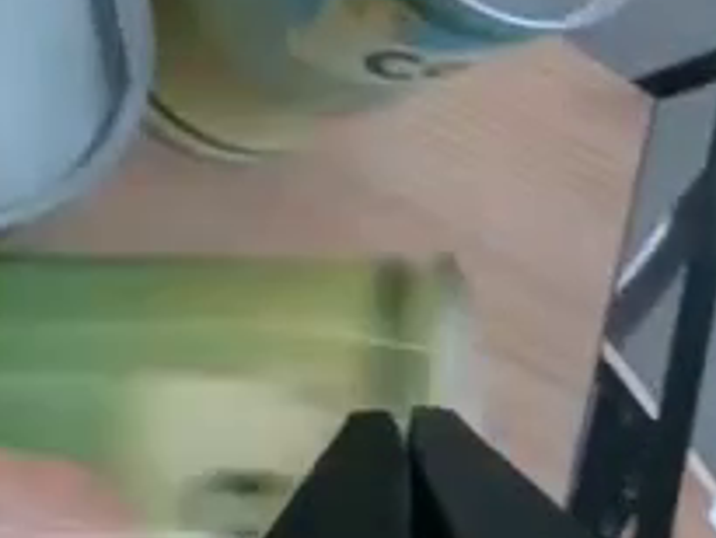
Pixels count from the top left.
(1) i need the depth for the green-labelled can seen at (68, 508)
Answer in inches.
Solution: about 6.0 in
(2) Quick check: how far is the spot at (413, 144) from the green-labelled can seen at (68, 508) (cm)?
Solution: about 14.4 cm
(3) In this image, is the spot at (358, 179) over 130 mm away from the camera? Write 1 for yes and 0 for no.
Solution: 1
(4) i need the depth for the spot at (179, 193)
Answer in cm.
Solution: about 24.3 cm
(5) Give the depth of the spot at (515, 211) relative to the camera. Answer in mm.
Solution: about 279 mm
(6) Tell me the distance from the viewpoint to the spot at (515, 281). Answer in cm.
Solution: about 27.5 cm
